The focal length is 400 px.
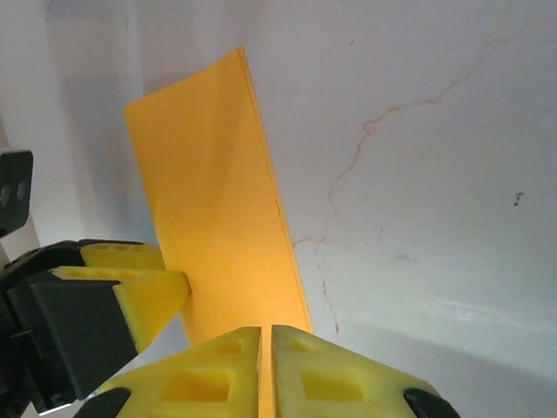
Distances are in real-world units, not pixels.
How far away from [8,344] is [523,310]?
0.201m

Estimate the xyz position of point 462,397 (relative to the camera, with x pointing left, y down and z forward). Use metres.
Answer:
(-0.053, 0.054, 0.117)

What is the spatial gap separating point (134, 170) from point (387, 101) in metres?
0.192

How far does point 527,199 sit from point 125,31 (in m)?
0.209

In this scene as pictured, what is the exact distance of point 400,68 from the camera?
10.3 cm

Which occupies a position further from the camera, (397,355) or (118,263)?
(118,263)

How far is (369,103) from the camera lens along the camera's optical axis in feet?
0.370

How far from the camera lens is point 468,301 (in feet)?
0.352

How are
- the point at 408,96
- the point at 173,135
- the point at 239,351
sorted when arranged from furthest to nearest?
the point at 173,135 → the point at 408,96 → the point at 239,351

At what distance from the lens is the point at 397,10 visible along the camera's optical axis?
10.0cm

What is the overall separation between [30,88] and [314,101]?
41.2cm

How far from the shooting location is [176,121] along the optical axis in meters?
0.196

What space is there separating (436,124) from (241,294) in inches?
4.80

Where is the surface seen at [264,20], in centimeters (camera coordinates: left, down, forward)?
(0.5, -6.4, 13.4)

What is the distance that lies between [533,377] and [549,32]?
79 millimetres

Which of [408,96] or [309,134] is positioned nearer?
[408,96]

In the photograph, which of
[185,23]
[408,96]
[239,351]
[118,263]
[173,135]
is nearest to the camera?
[239,351]

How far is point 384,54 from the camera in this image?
10.5 cm

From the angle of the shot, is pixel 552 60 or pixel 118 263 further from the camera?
pixel 118 263

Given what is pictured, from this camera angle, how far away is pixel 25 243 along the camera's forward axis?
666 millimetres

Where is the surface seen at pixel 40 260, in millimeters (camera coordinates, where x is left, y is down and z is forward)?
(131, 29, 212)

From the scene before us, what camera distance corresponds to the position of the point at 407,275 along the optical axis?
120mm

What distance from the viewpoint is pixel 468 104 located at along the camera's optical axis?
0.094m
